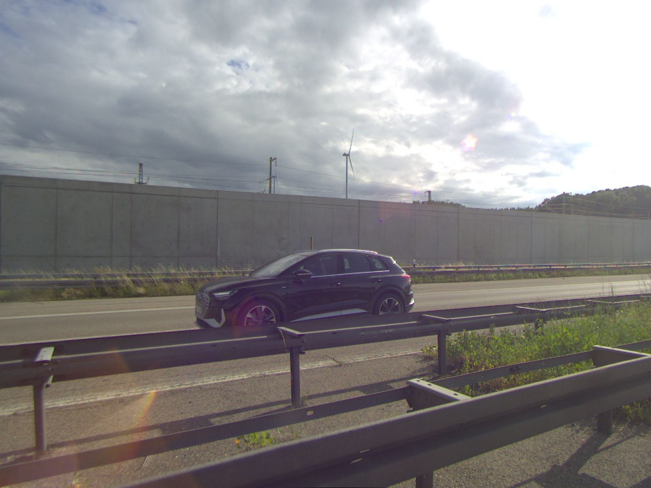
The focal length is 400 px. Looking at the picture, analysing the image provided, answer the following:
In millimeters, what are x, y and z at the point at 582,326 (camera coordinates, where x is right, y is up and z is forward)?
(3663, -1133, 5559)

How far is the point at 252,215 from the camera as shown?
25.2 meters

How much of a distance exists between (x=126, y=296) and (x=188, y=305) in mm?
4500

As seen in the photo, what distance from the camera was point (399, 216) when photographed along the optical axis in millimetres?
30706

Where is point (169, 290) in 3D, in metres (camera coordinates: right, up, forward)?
(-6.48, -1.86, 16.93)

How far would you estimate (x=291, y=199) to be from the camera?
2644 cm

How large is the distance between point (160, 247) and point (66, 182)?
17.4 ft

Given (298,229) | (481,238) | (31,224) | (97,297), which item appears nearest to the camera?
(97,297)

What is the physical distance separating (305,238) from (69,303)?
16.0 m

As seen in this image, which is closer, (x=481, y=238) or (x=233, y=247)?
(x=233, y=247)

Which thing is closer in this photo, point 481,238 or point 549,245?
point 481,238

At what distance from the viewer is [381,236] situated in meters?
29.9

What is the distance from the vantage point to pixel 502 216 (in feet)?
120

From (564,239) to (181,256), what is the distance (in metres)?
38.0

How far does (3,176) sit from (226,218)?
10508 millimetres

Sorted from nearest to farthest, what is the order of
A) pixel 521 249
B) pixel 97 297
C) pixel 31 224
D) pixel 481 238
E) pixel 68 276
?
pixel 97 297 → pixel 68 276 → pixel 31 224 → pixel 481 238 → pixel 521 249

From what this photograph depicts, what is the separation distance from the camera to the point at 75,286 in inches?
628

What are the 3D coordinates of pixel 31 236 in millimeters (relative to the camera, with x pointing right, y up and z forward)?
(-14185, 363, 19993)

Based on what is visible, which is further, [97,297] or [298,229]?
[298,229]

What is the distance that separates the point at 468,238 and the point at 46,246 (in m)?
29.6

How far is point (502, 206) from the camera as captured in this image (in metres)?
36.4

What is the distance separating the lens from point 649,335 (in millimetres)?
4679

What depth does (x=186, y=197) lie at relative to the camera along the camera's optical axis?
2336cm
